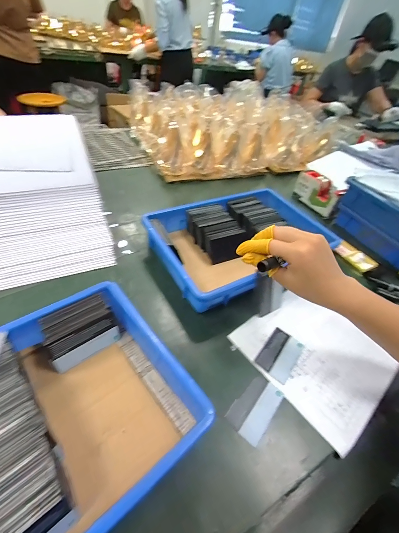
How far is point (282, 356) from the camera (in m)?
0.402
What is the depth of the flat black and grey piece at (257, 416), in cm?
34.8
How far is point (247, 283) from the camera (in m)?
0.518
